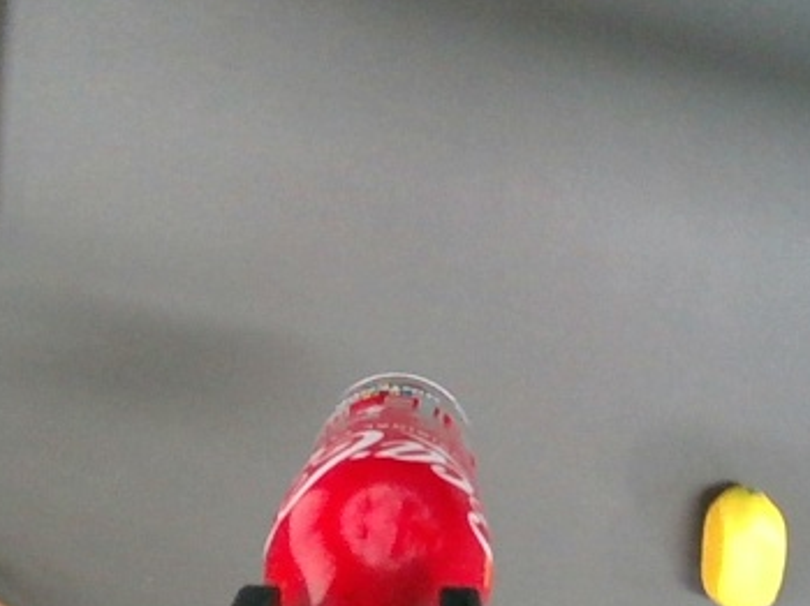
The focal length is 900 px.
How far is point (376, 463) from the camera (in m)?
0.188
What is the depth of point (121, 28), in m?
0.532
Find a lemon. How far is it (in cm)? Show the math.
Location: (744, 544)
Endpoints: (697, 549), (790, 549)
Size in the image = 790 − 697 = 93 px
True size ≈ 5.5 cm
Distance from the camera = focal length × true size ÷ size in the image = 900 × 5.5 ÷ 93 = 53.2 cm
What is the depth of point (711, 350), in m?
0.566
